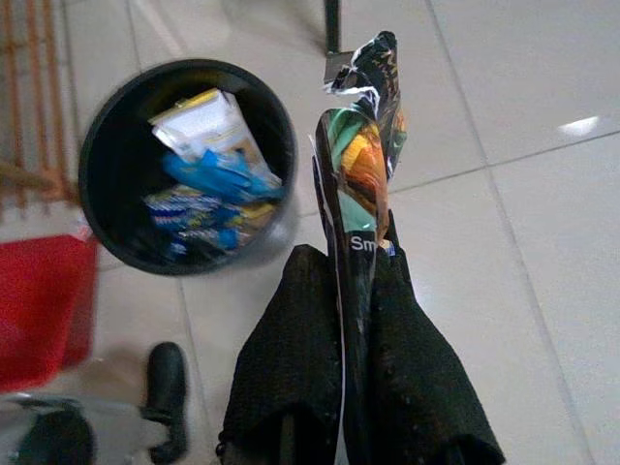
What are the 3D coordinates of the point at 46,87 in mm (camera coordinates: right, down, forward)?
(-504, -272, 745)

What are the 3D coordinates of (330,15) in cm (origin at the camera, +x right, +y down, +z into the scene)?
(3.5, -34.7, 62.6)

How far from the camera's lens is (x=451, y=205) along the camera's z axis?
2.141 feet

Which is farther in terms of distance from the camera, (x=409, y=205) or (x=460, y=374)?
(x=409, y=205)

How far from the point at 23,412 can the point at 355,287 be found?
395 millimetres

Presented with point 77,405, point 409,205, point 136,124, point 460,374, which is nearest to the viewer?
point 460,374

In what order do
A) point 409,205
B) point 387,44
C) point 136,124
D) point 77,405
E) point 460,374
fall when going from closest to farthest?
point 460,374 < point 387,44 < point 77,405 < point 136,124 < point 409,205

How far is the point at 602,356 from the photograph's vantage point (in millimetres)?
590

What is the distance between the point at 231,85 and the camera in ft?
1.545

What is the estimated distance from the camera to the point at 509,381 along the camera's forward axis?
59.6 centimetres

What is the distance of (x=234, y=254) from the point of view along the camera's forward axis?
414 mm

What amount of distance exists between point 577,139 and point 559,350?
34.9cm

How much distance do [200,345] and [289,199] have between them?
358 mm

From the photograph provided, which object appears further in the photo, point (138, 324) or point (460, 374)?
point (138, 324)

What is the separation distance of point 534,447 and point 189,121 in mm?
683

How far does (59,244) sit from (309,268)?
2.469ft

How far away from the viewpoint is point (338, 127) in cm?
9.5

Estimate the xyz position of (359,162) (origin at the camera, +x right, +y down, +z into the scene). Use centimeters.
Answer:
(1.2, -1.6, 9.3)

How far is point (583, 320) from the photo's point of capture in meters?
0.601

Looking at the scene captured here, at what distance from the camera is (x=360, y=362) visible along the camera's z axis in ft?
0.210

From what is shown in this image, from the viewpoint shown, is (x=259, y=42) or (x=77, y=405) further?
(x=259, y=42)

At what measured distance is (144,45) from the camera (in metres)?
0.770

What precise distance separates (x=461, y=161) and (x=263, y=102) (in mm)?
378
